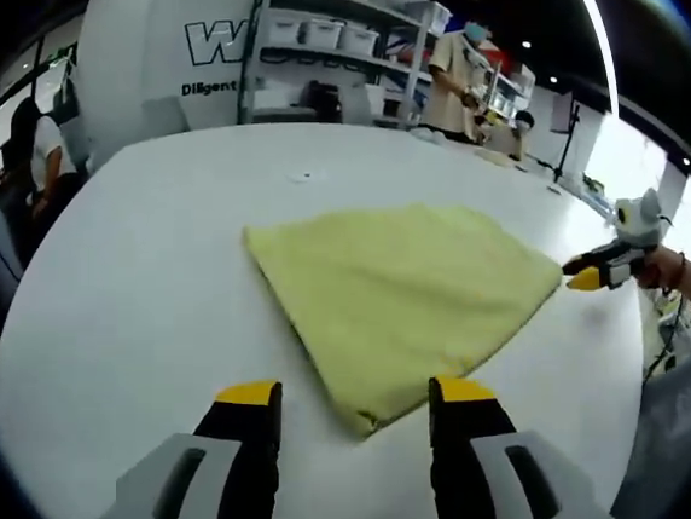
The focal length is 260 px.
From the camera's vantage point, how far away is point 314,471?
0.10 m

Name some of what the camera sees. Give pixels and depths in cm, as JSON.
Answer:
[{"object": "person", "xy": [457, 79], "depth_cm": 111.0}, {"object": "white table", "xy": [144, 292], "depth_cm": 16.8}, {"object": "folded pale yellow garment", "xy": [402, 294], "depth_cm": 20.3}]

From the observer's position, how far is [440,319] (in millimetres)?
188

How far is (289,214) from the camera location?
0.29m

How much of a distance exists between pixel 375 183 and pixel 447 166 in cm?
36.4

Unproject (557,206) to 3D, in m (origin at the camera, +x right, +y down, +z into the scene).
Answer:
(0.775, -0.204, 0.691)

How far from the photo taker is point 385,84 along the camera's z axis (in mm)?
2532

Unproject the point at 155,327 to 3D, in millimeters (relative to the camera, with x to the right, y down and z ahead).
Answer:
(-141, 48, 147)

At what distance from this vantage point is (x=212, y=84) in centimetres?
170.1

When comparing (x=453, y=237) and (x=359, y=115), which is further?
(x=359, y=115)

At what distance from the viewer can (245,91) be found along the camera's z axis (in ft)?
6.31

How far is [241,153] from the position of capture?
48.7cm

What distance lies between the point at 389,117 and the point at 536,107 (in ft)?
12.95

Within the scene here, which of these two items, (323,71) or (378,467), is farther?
(323,71)

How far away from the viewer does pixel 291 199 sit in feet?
1.08

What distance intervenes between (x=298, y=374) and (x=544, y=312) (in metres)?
0.26

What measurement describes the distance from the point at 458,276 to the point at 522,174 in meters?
1.16

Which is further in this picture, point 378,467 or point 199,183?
point 199,183
